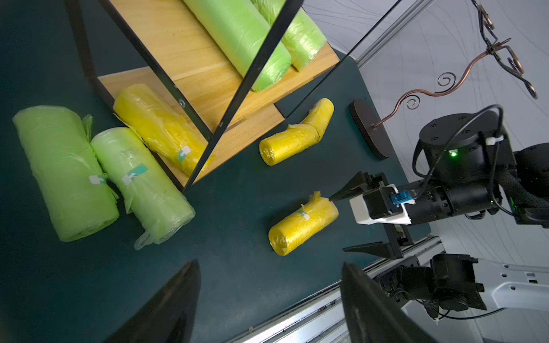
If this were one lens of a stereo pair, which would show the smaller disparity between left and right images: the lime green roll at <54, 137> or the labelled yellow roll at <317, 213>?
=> the labelled yellow roll
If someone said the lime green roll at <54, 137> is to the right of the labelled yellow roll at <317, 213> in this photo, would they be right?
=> no
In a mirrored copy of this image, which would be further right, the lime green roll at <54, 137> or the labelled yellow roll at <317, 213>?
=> the lime green roll
